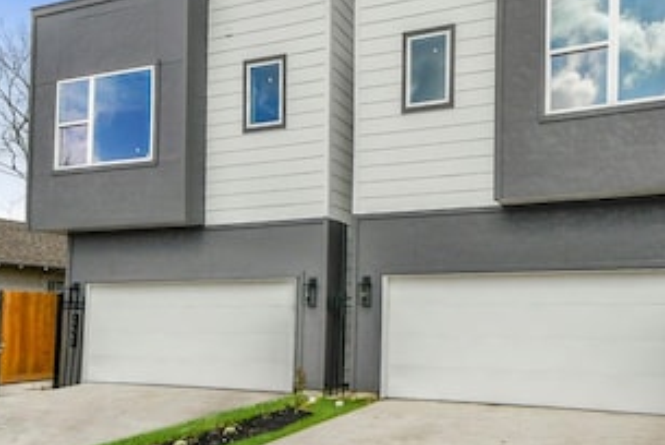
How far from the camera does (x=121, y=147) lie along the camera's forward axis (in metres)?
11.9

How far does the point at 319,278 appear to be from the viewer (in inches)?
402

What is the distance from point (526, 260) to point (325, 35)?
4.61 meters

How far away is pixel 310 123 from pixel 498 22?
3296 millimetres

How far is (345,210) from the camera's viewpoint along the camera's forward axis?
10.7 meters

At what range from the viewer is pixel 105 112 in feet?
39.5

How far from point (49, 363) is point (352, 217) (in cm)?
682

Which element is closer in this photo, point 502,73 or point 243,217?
point 502,73

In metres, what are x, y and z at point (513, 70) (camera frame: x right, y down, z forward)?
(2.39, -1.99, 8.44)

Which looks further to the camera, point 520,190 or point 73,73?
point 73,73

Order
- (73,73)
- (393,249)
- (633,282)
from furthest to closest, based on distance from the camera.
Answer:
(73,73) → (393,249) → (633,282)

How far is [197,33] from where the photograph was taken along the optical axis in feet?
37.0

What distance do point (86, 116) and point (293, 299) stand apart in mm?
5084

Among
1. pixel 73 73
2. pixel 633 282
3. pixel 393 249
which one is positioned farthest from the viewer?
pixel 73 73

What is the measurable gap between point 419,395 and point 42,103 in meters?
8.51

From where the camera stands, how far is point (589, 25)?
7934 millimetres

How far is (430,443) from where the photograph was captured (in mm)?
6728

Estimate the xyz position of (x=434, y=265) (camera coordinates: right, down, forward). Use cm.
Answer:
(147, 59, 932)

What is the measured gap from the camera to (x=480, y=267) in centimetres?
898

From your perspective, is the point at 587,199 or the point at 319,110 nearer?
the point at 587,199

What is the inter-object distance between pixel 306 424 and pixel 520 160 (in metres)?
4.14

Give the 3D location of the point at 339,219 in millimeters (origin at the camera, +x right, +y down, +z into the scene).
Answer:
(148, -69, 10519)

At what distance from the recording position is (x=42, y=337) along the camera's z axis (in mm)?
13208
